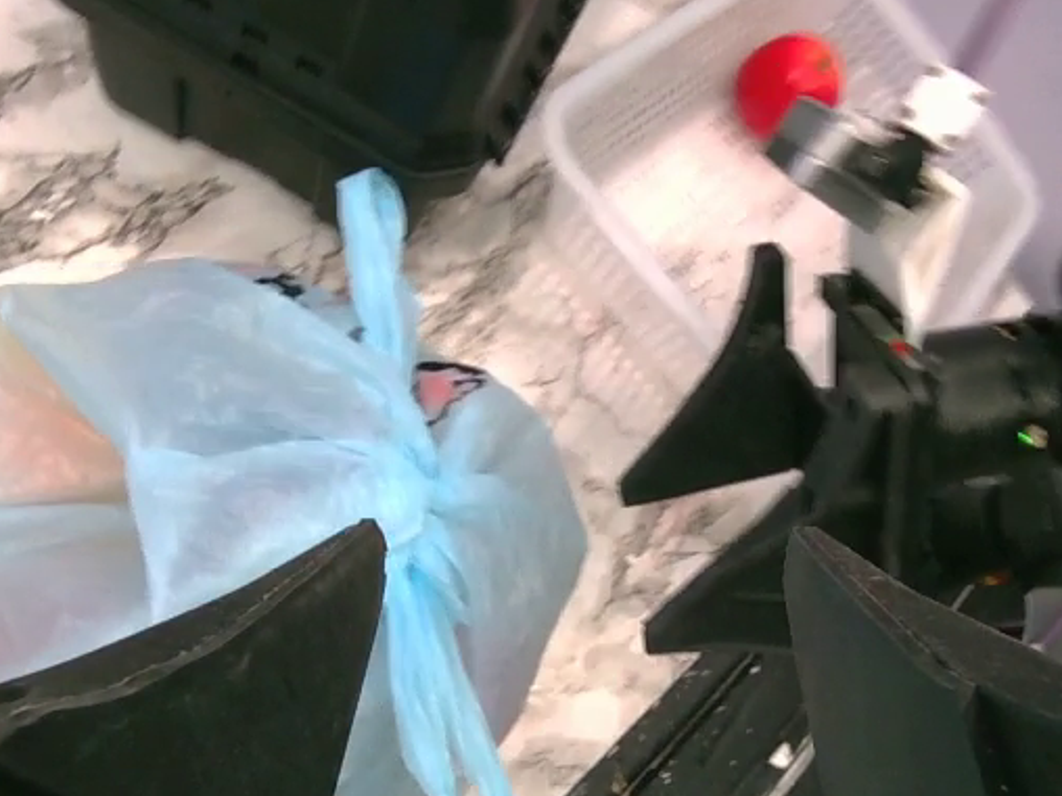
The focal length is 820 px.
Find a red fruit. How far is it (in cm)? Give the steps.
Location: (791, 67)
Edge pixels: (737, 106), (836, 56)
Span in the image = √((836 − 737)² + (106 − 56)²) = 111 px
True span ≈ 7.8 cm
Depth = focal length × true span / span in the image = 820 × 7.8 / 111 = 57.6 cm
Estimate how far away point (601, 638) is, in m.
0.47
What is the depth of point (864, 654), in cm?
10.6
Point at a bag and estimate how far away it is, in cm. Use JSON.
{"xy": [164, 429], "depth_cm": 27.1}
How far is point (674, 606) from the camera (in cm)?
27.4
